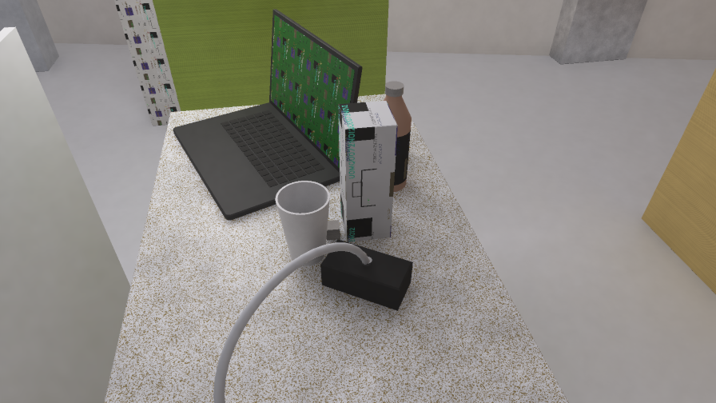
Measured from the camera, the farther of the laptop at (278, 128) and the box at (367, 169) is the laptop.
Comparing the cup at (305, 225) with the surface at (232, 153), the nearer to the camera is the cup at (305, 225).
For the surface at (264, 114) versus the surface at (276, 247), the deeper object is the surface at (264, 114).
Measured from the camera, the cube at (333, 230) is 76 cm away.
The z-distance from the camera to the surface at (362, 215) is 73 cm.
